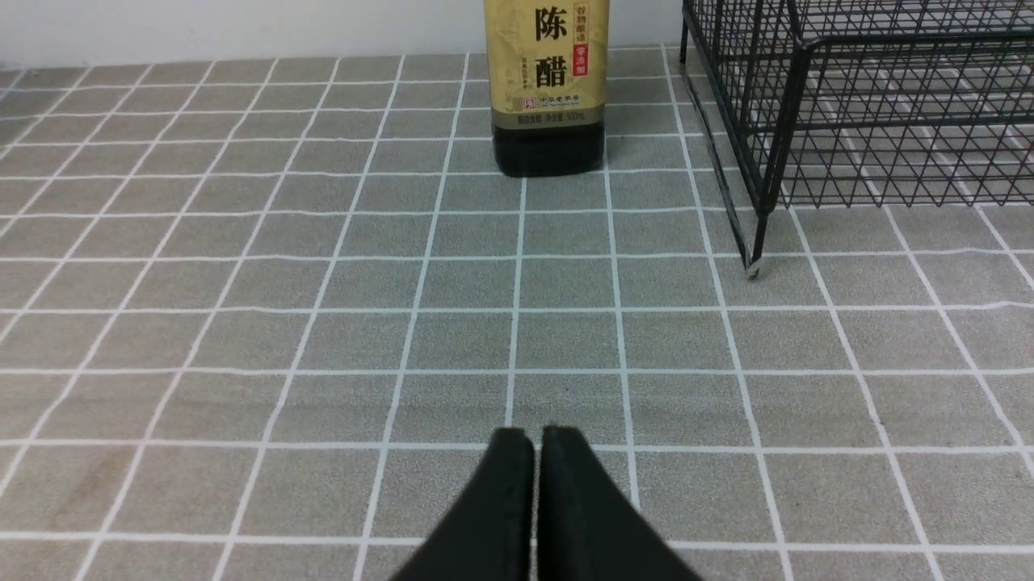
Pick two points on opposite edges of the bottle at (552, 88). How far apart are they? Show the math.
Physical span ≈ 6.1 cm
Endpoints: (489, 88), (605, 88)
Apparent span = 605 - 489 = 116 px
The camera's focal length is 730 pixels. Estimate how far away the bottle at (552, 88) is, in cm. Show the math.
Distance = focal length × physical span / apparent span = 730 × 6.1 / 116 = 38.4 cm
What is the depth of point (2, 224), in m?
0.404
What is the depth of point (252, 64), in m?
0.546
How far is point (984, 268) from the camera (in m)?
0.350
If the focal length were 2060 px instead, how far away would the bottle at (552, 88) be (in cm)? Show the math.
Distance = focal length × physical span / apparent span = 2060 × 6.1 / 116 = 108.3 cm
